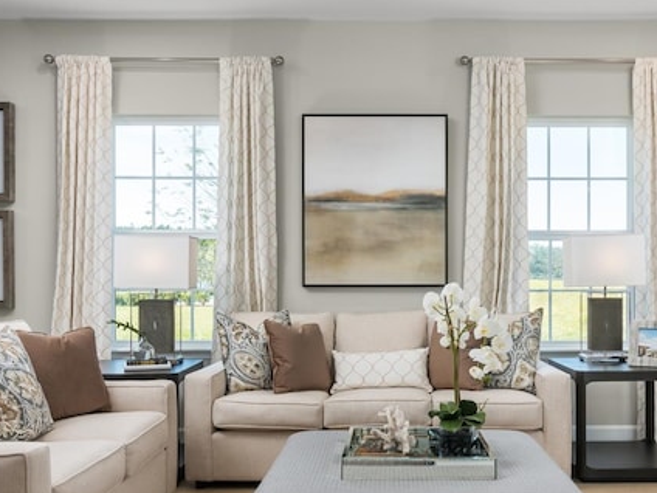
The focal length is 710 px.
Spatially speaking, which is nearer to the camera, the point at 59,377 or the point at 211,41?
the point at 59,377

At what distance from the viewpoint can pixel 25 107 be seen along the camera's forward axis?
479 cm

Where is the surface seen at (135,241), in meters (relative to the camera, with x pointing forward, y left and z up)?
(4.09, 1.08, 0.03)

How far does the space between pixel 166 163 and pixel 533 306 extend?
2.64m

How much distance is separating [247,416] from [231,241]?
1311mm

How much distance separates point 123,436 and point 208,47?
9.11 ft

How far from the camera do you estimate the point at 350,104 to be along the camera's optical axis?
4.69 m

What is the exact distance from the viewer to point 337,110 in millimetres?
4690

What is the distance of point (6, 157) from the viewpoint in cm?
474

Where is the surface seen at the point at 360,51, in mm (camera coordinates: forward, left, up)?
(4705, -212, 1274)

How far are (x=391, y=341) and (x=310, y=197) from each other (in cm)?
110

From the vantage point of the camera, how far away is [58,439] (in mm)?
2857

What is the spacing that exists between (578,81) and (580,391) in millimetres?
2095

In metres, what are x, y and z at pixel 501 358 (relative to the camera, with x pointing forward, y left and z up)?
(2.59, -0.64, -0.42)

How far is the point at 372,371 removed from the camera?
3.97m

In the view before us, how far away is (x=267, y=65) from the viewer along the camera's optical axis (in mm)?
4650

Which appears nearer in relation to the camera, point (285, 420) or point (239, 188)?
point (285, 420)

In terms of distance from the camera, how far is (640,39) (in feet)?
15.1

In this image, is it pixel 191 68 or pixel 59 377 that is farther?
pixel 191 68

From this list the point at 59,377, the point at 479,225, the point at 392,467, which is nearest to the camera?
the point at 392,467

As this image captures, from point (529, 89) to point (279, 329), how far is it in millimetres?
2294

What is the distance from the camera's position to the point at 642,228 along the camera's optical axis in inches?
177

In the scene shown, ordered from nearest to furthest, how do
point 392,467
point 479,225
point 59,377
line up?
1. point 392,467
2. point 59,377
3. point 479,225
